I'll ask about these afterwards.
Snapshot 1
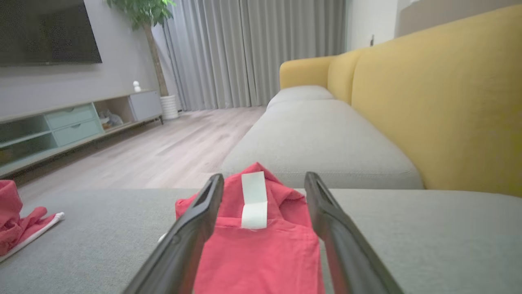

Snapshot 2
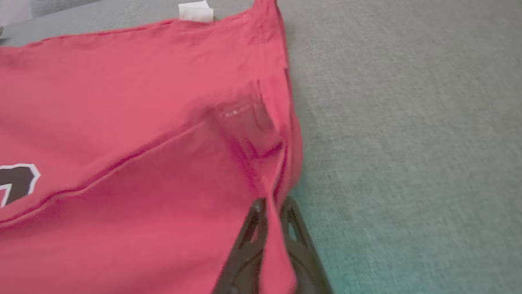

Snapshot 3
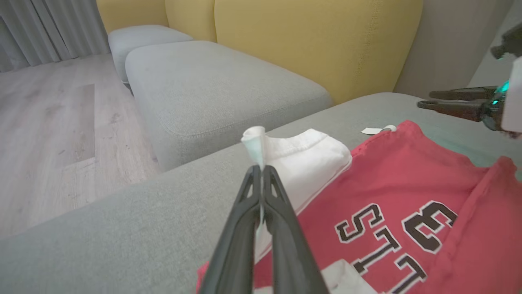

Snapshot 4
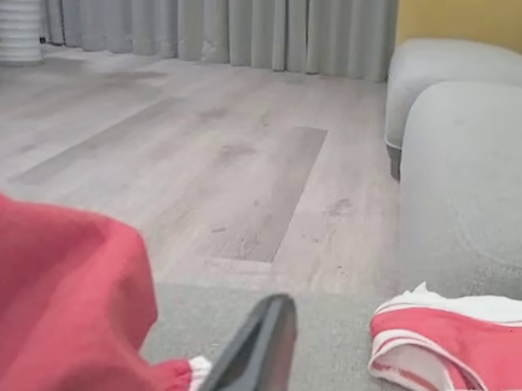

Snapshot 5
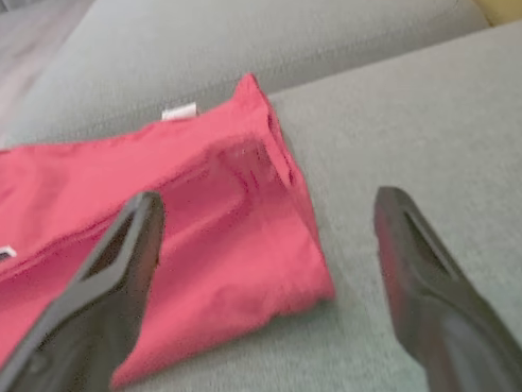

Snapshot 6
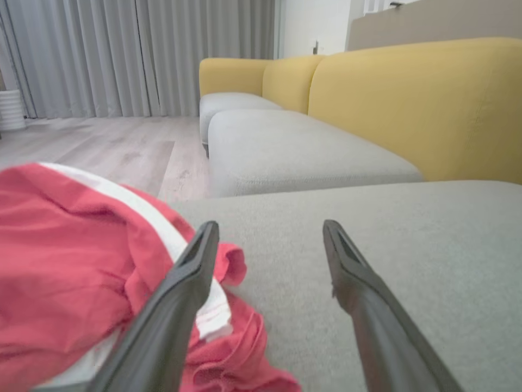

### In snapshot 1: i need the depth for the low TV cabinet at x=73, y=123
approx. 1.73 meters

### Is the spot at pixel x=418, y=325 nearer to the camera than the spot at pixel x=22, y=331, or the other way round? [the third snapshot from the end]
the spot at pixel x=22, y=331

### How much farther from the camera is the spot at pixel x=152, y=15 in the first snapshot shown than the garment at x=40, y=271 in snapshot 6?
2.47 meters

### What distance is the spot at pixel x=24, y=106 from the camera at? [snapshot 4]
approx. 2.40 meters

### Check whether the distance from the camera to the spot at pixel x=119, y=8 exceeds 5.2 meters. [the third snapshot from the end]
nope

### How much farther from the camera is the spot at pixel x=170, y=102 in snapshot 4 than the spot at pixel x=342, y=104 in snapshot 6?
1.39 meters

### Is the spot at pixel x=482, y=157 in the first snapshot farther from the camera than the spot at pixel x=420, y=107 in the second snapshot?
yep

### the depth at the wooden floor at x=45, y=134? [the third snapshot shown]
approx. 1.04 meters

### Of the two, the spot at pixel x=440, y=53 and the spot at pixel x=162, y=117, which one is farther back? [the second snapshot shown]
the spot at pixel x=440, y=53

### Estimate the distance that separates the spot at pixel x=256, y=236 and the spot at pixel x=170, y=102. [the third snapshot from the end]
approx. 1.37 meters

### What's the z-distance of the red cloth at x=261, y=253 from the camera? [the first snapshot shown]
approx. 0.19 meters

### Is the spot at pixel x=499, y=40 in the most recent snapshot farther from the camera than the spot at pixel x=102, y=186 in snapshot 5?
yep

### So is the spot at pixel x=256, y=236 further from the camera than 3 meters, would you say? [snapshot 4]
nope

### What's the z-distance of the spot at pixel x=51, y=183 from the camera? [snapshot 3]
approx. 0.77 meters

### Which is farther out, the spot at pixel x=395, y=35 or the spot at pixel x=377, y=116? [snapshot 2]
the spot at pixel x=395, y=35

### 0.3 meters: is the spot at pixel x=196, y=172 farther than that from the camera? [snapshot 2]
nope

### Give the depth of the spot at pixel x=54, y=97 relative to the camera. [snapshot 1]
approx. 1.83 meters

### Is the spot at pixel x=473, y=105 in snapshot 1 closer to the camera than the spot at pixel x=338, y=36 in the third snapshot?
yep

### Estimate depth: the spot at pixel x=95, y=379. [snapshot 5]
approx. 0.08 meters

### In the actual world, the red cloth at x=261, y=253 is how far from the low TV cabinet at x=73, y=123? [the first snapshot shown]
approx. 2.31 meters

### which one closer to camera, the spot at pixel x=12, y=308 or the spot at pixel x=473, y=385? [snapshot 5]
the spot at pixel x=473, y=385

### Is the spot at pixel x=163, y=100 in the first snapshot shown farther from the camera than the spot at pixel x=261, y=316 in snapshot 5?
yep

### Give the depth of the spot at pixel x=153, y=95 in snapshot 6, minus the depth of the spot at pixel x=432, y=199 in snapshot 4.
2.52 meters

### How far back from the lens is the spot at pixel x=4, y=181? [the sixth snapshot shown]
approx. 0.20 meters

